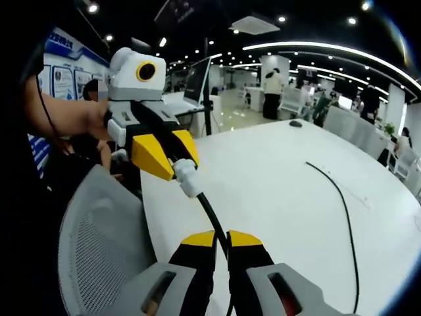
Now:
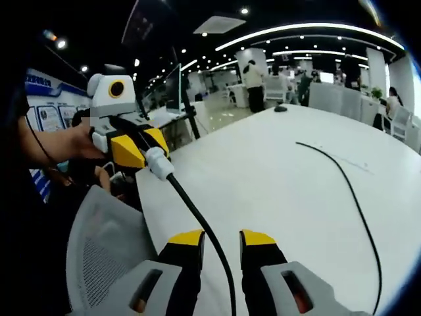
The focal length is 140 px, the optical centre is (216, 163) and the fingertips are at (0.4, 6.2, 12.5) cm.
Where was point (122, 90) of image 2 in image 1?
[152, 74]
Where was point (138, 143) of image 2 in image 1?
[166, 149]
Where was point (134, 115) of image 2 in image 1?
[159, 105]
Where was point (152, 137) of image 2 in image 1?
[182, 143]
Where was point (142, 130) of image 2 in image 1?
[170, 130]
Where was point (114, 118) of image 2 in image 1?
[136, 104]
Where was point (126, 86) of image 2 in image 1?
[158, 71]
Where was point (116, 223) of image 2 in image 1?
[114, 208]
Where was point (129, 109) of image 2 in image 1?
[155, 97]
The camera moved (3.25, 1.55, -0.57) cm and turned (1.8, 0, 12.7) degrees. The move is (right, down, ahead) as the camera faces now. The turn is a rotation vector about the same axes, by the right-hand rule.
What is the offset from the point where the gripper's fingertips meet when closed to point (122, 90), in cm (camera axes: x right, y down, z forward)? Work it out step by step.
Match in image 1: (152, 74)
Lens distortion: too large to triangulate
Depth by eye: about 15.2 cm
Right of the camera: about -14.3 cm
Down from the camera: about -11.1 cm
From the fingertips = (right, down, depth) - fingertips = (-14.3, -11.1, 15.2) - (0.4, 6.2, 12.5) = (-14.7, -17.3, 2.7) cm
Between the fingers? no
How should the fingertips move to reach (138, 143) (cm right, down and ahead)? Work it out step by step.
Match in image 1: (166, 149)
Lens distortion: too large to triangulate
Depth by eye: about 13.9 cm
Right of the camera: about -8.9 cm
Down from the camera: about -2.4 cm
From the fingertips = (right, down, depth) - fingertips = (-8.9, -2.4, 13.9) - (0.4, 6.2, 12.5) = (-9.3, -8.6, 1.4) cm
Between the fingers? no
